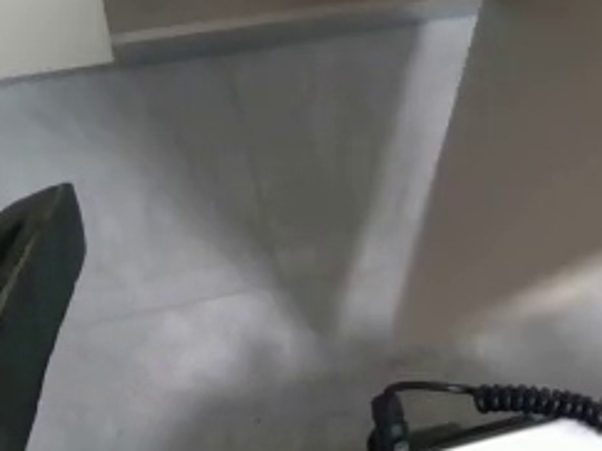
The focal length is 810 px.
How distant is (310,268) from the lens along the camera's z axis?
796 mm

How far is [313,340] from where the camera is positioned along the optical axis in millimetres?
778

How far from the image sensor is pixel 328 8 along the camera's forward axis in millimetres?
719

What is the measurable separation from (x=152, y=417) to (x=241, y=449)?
8.7 cm

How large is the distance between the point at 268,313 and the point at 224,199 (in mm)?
120

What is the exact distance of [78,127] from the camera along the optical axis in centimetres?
78.8

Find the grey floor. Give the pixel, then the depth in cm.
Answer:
[179, 261], 77.8 cm

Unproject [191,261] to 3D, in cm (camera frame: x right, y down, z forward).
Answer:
(-10.5, 3.4, 78.0)

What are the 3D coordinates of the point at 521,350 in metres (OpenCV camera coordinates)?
(0.227, 0.128, 0.822)

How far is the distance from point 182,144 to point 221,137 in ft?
0.13

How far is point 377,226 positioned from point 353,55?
0.19m

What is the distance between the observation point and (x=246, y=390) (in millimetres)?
760

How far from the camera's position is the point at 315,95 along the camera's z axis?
2.754ft

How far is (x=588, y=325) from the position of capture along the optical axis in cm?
83.5

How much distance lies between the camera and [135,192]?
0.79 m
